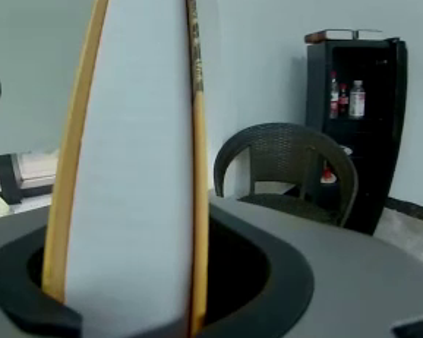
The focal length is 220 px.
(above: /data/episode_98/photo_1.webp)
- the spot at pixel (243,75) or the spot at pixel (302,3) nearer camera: The spot at pixel (243,75).
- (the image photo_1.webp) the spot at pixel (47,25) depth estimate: 58.0 cm.
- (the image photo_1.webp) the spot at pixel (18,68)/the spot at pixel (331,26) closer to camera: The spot at pixel (18,68).
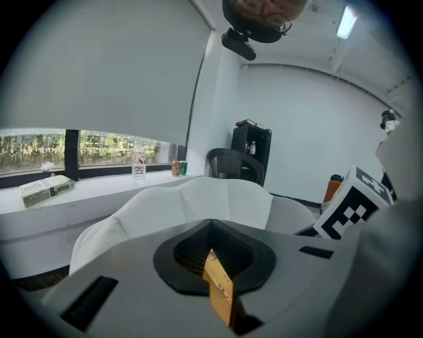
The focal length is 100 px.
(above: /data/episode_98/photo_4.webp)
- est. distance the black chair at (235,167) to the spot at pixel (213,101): 73.8 cm.
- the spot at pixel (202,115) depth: 95.3 cm.
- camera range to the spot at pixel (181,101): 83.8 cm.
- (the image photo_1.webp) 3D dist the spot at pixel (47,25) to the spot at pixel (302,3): 157.7 cm.
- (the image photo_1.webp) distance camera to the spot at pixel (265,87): 118.2 cm.
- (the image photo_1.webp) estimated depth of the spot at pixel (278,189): 146.4 cm.
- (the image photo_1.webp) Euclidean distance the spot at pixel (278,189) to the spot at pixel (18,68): 152.9 cm.
